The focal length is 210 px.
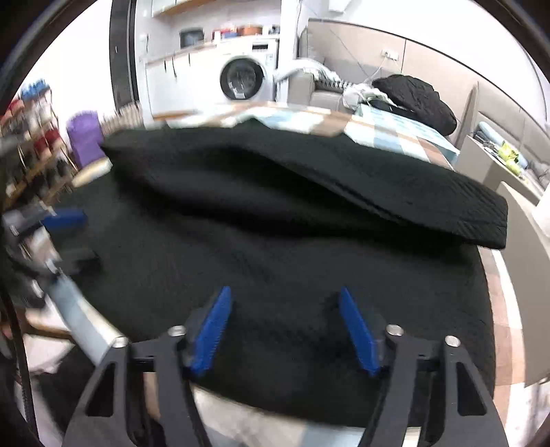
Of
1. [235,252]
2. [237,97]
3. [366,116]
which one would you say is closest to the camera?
[235,252]

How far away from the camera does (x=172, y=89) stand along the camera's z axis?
6.830ft

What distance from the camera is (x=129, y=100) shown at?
6.564 ft

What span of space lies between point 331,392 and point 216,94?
9.188 feet

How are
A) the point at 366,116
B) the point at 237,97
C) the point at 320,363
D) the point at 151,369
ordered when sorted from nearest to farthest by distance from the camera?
the point at 151,369 → the point at 320,363 → the point at 366,116 → the point at 237,97

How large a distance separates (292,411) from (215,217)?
166 millimetres

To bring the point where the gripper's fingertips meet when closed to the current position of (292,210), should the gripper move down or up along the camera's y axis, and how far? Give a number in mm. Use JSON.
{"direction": "up", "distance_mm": 57}

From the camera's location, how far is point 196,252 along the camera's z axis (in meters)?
0.16

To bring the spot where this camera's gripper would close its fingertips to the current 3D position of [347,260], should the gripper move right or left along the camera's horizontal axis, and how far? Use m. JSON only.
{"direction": "right", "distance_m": 0.048}

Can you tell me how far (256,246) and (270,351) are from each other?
84 mm

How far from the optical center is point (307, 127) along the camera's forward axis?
0.45m

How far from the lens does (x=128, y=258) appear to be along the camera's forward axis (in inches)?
5.99

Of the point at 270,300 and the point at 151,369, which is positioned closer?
the point at 151,369

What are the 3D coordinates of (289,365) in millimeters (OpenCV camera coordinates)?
(3, 74, 104)

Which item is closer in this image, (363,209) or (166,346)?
(166,346)

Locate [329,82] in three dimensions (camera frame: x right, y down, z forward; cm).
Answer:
(43.2, -148.3, 158.6)

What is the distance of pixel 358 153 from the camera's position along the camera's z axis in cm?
18.1

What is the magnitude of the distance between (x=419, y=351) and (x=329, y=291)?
8.0cm

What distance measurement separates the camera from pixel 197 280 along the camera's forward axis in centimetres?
14.3

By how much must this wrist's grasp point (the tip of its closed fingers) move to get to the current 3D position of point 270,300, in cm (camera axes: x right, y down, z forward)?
(-1.0, 0.6, 0.4)

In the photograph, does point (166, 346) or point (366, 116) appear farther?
point (366, 116)

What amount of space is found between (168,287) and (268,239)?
90 mm

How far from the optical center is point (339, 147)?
0.18m

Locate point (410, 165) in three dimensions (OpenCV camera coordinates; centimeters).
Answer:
(12.2, -6.8, 16.8)

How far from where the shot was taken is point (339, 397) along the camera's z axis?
0.09 m

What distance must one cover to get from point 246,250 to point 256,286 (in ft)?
0.11

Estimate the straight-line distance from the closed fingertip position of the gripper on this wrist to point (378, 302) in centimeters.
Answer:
6.5
